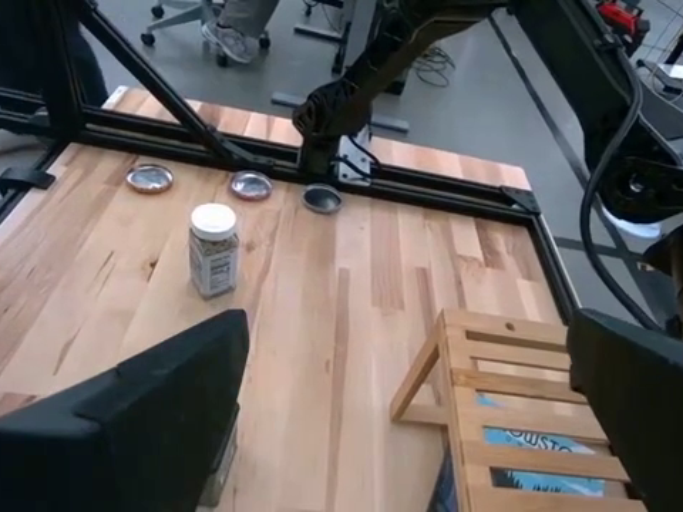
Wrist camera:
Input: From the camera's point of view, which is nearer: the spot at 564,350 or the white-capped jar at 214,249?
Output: The spot at 564,350
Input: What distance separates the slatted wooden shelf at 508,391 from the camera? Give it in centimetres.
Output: Roughly 32.4 centimetres
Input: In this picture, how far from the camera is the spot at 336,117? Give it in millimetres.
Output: Roughly 630 millimetres
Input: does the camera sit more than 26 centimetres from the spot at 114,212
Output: Yep
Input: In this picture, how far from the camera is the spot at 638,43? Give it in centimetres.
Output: Roughly 363.3 centimetres
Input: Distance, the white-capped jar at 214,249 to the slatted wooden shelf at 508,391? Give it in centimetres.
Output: Roughly 31.5 centimetres
